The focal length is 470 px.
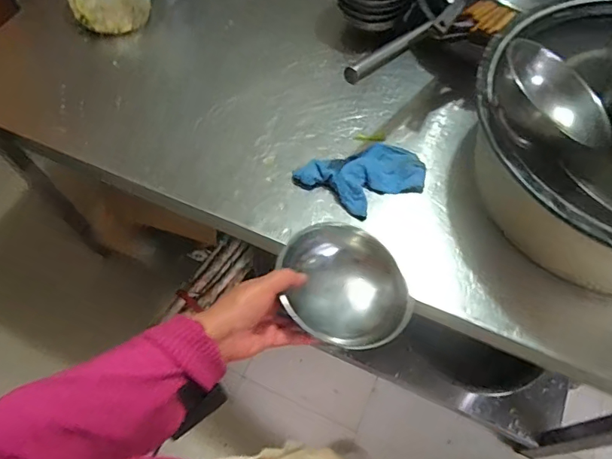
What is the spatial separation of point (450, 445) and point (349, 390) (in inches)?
12.13

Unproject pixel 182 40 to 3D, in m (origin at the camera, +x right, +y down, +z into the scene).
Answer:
(-0.278, -0.427, 1.041)

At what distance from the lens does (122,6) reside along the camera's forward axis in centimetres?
98.6

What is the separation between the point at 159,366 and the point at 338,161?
468 mm

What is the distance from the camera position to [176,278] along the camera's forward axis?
1.36 meters

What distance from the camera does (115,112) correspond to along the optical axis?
2.998ft

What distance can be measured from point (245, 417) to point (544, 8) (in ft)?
4.17

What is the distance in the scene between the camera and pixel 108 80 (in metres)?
0.95

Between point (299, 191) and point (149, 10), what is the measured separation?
598mm

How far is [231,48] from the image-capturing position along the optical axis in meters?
0.99

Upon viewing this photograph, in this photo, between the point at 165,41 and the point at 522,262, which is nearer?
the point at 522,262

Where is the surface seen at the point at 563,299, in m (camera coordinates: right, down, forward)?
(0.408, 0.111, 0.741)

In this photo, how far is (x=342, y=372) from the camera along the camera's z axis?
4.604ft

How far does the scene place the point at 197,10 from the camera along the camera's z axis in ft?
3.51

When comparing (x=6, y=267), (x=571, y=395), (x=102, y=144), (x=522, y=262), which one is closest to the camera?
(x=522, y=262)

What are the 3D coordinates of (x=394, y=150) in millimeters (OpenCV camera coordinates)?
(151, -135, 789)

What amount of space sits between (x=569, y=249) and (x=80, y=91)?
94.0cm

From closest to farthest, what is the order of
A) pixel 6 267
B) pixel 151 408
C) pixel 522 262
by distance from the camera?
pixel 151 408 < pixel 522 262 < pixel 6 267

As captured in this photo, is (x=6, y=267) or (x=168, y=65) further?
(x=6, y=267)

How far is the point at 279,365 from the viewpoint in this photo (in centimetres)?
142.4

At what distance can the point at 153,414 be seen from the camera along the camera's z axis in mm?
412

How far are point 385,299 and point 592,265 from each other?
0.36m
